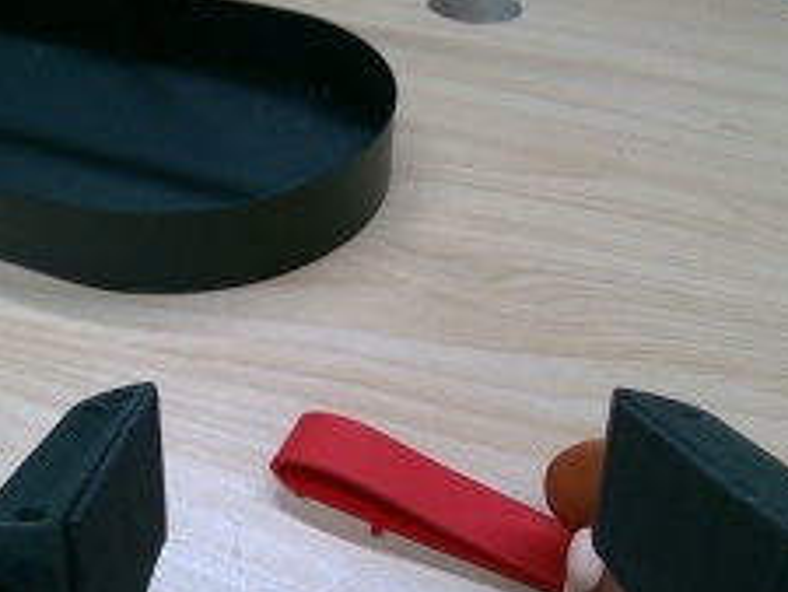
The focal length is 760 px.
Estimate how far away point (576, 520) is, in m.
0.156
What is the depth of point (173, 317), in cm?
22.9
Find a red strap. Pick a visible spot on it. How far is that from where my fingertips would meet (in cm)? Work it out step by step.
Where the fingertips would meet: at (377, 457), depth ≈ 11.2 cm
Red strap: at (341, 464), depth ≈ 17.1 cm
Ahead = object depth - fingertip depth = 17.1 - 11.2 = 5.9 cm
Right of the fingertips ≈ -0.3 cm
Down from the fingertips ≈ 0.5 cm
Total distance = sqrt(ahead^2 + right^2 + down^2) = sqrt(5.9^2 + (-0.3)^2 + 0.5^2) = 5.9 cm
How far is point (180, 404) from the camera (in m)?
0.205
